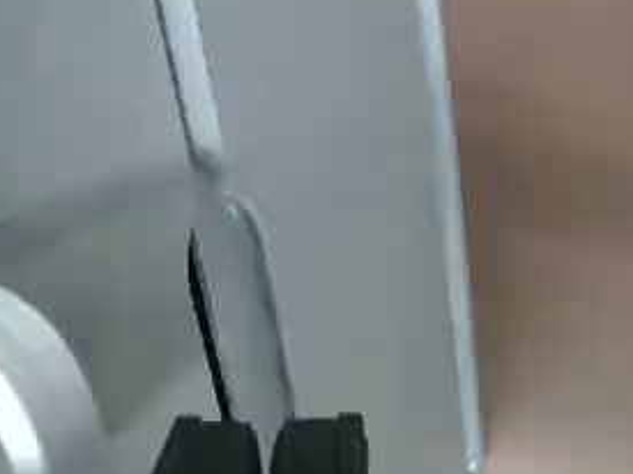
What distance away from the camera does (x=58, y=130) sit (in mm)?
169

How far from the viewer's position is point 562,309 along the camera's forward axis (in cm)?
38.2

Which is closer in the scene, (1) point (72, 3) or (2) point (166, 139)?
(1) point (72, 3)

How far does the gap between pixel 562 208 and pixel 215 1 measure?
20.0 cm

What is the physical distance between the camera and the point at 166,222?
7.94 inches

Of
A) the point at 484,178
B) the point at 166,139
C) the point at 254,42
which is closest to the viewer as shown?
the point at 166,139

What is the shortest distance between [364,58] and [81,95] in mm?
133

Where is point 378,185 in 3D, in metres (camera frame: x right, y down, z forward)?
(0.021, -0.018, 0.304)

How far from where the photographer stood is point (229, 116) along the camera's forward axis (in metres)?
0.219

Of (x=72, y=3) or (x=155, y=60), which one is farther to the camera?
(x=155, y=60)

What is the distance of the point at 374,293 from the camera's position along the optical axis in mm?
309

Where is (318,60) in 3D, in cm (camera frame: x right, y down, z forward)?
(0.1, -5.2, 25.8)

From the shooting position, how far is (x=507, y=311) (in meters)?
0.394

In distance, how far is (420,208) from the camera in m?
0.344

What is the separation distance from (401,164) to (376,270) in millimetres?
42

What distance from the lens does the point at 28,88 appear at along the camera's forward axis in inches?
6.35

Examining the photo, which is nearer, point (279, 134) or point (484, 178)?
point (279, 134)

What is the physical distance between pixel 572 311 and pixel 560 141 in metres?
0.078

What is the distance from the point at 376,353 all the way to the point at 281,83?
0.114 m

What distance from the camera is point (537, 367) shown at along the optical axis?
1.317ft

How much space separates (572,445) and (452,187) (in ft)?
0.457

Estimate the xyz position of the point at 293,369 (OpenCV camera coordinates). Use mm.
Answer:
(-7, 38, 261)

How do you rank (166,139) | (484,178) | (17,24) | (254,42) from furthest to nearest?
(484,178) → (254,42) → (166,139) → (17,24)
